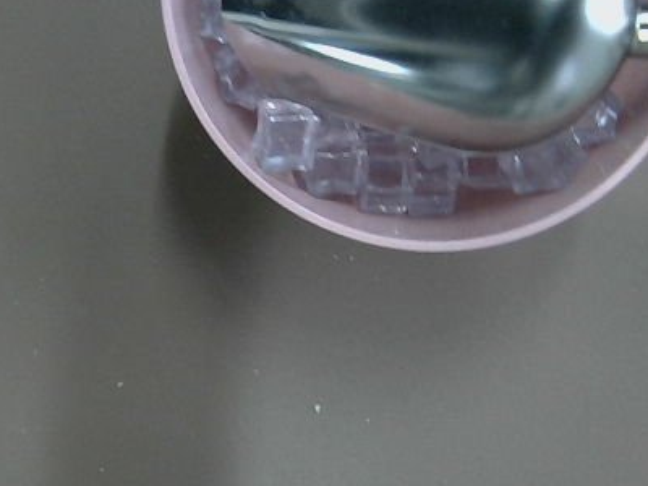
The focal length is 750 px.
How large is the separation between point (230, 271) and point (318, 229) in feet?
0.149

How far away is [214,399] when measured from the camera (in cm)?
35.1

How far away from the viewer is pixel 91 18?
13.40 inches

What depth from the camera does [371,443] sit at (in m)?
0.355

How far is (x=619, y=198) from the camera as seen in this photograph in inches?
13.94

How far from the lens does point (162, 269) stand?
0.347 m

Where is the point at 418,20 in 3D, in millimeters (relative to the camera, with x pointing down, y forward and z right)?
(-52, 177, 22)

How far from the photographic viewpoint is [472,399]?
35.6 cm

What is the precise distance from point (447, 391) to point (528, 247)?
76 mm

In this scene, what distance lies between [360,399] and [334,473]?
0.038 meters

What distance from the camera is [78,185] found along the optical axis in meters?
0.343

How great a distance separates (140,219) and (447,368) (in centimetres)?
16.0

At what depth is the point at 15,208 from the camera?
34.3 cm

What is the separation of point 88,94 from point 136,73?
0.025 meters

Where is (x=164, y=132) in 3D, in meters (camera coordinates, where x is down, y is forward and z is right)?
(-0.052, 0.344, -0.074)

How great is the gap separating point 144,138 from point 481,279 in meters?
0.169

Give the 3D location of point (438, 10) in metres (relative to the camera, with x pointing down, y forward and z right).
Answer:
(-0.054, 0.175, 0.026)

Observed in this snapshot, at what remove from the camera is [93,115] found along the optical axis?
34.2 cm
